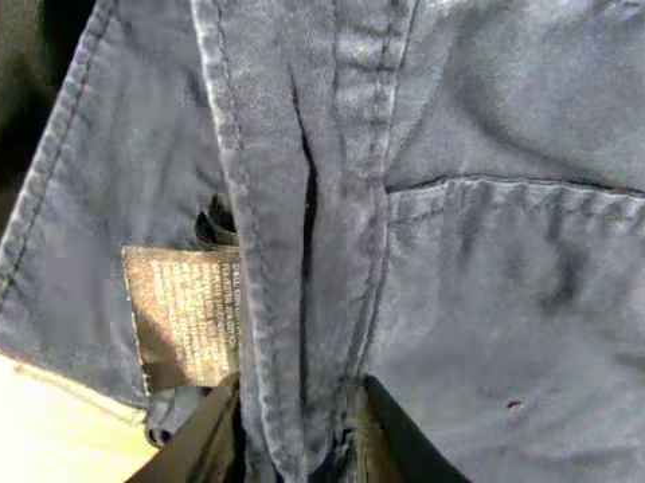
I want to know how far the grey sewn label at (186, 322) is from the camera.
[a] 3.4 centimetres
[b] 8.2 centimetres
[c] 12.9 centimetres
[d] 5.3 centimetres
c
how far apart the dark navy fabric shorts at (519, 269) and the spot at pixel (133, 419)
[a] 8.5 centimetres
[b] 3.2 centimetres
[c] 13.8 centimetres
[d] 5.2 centimetres
c
Let me know whether the dark navy fabric shorts at (519, 269) is farther from the camera than 33 centimetres.
[a] Yes
[b] No
b
Which is farther out, the spot at pixel (495, 388) or the spot at pixel (308, 91)?
[a] the spot at pixel (308, 91)
[b] the spot at pixel (495, 388)
b
Range to the spot at pixel (28, 428)?
[a] 6.8 centimetres
[b] 13.6 centimetres
[c] 27.4 centimetres
b
how far away is the spot at pixel (472, 150) from the camera in this shot
[a] 14.2 centimetres
[b] 23.9 centimetres
a
What's the distance to the spot at pixel (401, 212) from the camera position?
[a] 14.0 centimetres
[b] 25.9 centimetres
[c] 48.1 centimetres
[d] 7.5 centimetres
a
